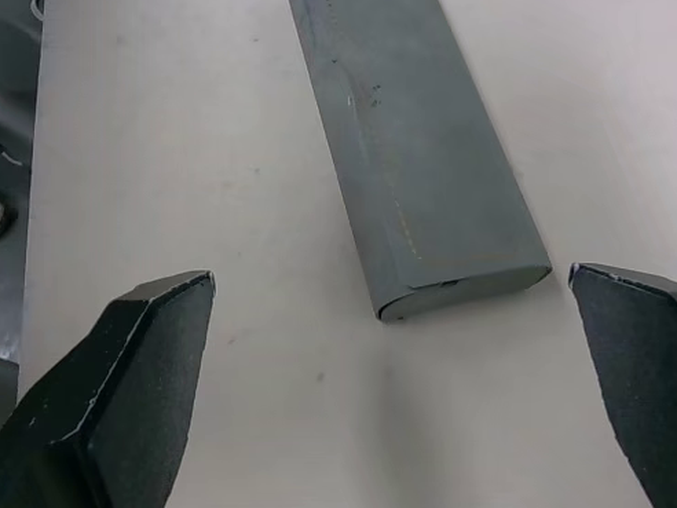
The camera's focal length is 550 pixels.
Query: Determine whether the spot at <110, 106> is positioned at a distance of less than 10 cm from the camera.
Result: Nope.
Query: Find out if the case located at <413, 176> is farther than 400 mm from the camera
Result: Nope.
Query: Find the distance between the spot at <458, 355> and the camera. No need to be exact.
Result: Close to 17 cm.
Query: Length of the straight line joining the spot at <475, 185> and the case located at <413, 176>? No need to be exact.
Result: Close to 2 cm.
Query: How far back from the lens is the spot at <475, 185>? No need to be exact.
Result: I'd estimate 17 cm.
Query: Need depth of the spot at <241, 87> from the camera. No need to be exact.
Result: 21 cm.
